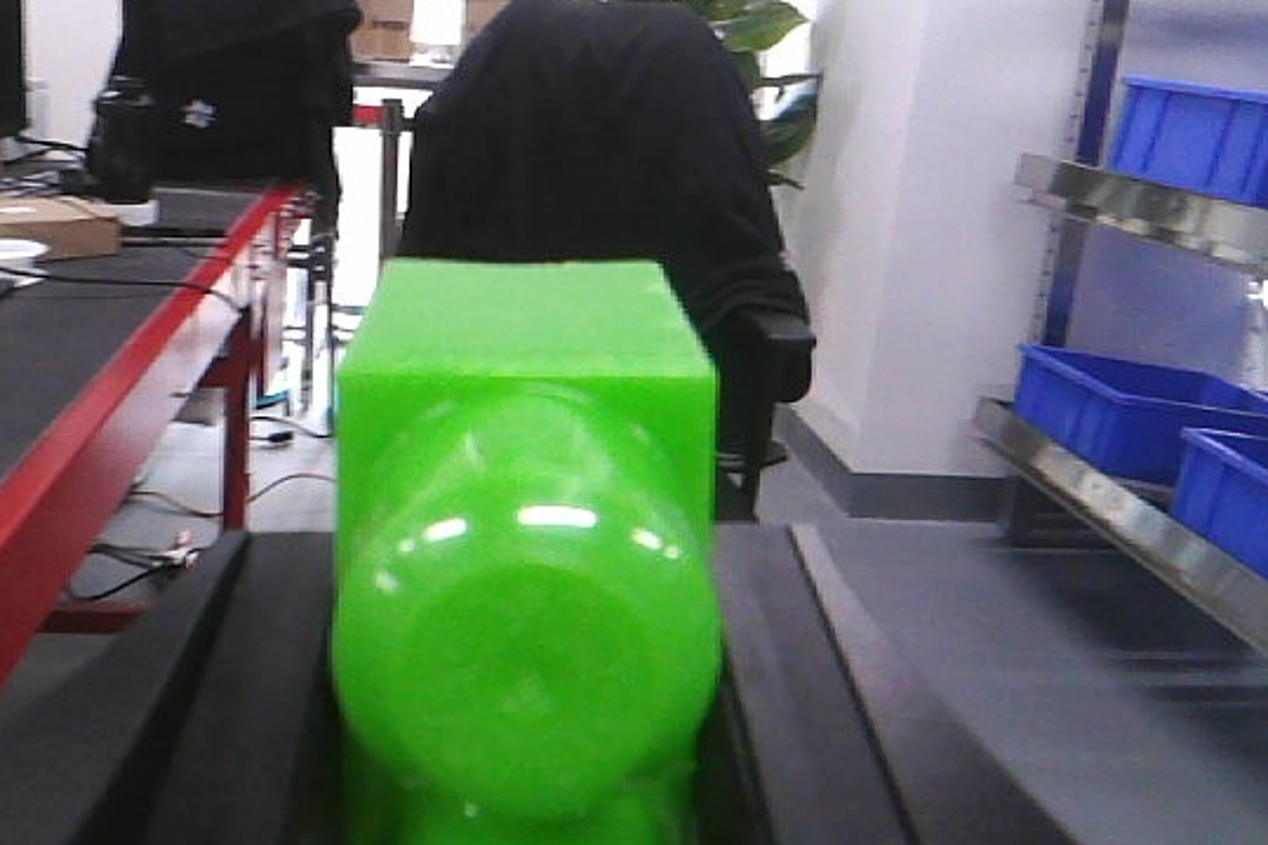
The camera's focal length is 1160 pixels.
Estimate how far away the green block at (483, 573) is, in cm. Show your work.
Actual size ~ 2.8 cm
Opposite edges: (335, 573), (711, 573)
Apparent size = 711 - 335 = 376 px
Distance = focal length * actual size / apparent size = 1160 * 2.8 / 376 = 8.6 cm
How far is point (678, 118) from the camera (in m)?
1.848
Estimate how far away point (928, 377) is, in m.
2.616
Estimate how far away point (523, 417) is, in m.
0.090
